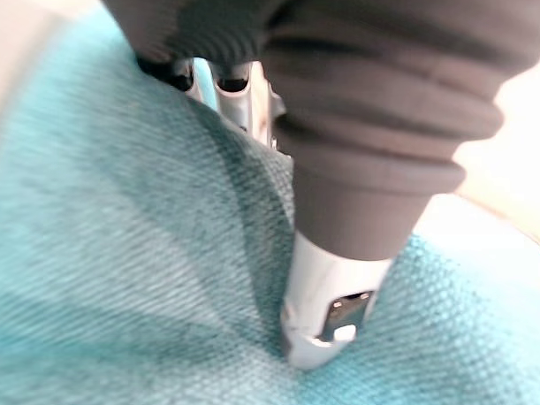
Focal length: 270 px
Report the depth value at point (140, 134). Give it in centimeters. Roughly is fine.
11 centimeters.
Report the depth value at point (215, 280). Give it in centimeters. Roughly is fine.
11 centimeters.
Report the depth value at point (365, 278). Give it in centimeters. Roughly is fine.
8 centimeters.
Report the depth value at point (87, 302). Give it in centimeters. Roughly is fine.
10 centimeters.
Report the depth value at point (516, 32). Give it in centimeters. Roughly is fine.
5 centimeters.
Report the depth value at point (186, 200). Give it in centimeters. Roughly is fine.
11 centimeters.
